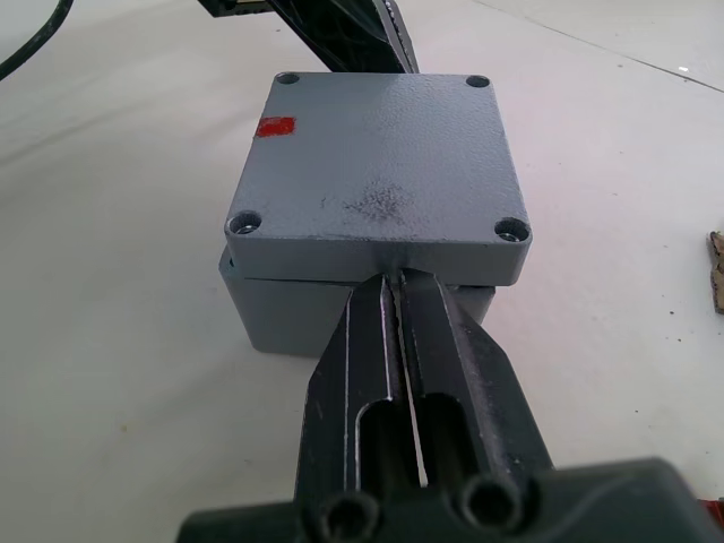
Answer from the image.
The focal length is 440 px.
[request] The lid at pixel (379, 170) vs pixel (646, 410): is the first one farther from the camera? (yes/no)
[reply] No.
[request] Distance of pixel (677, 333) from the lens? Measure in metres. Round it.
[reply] 0.15 metres.
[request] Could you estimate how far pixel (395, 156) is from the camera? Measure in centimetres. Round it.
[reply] 11 centimetres.
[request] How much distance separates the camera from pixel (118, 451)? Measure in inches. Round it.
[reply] 4 inches.
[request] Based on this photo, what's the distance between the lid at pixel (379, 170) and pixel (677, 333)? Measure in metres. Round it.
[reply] 0.12 metres.
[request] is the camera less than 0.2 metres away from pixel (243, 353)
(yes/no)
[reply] Yes.
